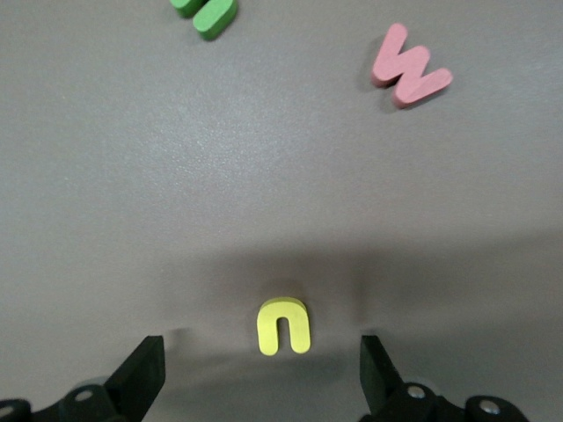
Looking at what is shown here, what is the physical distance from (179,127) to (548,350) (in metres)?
0.200

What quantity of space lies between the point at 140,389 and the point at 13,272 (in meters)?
0.090

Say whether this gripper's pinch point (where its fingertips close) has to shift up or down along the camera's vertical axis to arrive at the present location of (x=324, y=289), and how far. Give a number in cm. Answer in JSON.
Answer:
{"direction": "up", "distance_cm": 2.8}

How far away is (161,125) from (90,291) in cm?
8.5

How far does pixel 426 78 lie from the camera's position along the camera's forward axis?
147mm

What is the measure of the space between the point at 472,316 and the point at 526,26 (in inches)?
5.26

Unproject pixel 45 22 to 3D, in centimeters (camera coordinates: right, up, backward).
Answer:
(-10.9, 8.8, -15.5)

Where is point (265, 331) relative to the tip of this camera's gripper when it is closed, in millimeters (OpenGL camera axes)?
(2, 10, 11)

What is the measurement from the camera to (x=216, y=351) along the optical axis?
0.525 feet

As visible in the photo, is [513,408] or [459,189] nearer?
[513,408]

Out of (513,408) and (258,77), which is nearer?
(513,408)

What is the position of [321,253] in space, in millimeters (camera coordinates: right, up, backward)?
(17, -18, -158)

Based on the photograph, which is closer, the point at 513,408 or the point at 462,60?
the point at 513,408

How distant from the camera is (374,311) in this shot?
0.520ft

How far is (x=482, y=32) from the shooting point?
0.152 m

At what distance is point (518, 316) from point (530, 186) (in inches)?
2.37

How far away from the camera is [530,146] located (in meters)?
0.154

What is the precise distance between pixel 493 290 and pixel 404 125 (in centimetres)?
8.7

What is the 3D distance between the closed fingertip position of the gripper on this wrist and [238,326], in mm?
15

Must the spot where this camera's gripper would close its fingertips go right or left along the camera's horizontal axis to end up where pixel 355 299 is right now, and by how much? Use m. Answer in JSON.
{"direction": "right", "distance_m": 0.044}

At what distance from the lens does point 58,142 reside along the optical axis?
0.157 metres

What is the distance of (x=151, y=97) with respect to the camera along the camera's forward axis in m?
0.156

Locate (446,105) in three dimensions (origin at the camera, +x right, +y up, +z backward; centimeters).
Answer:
(7.4, 5.0, -15.4)

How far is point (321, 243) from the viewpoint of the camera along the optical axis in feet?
0.516

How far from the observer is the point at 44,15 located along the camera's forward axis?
155 mm
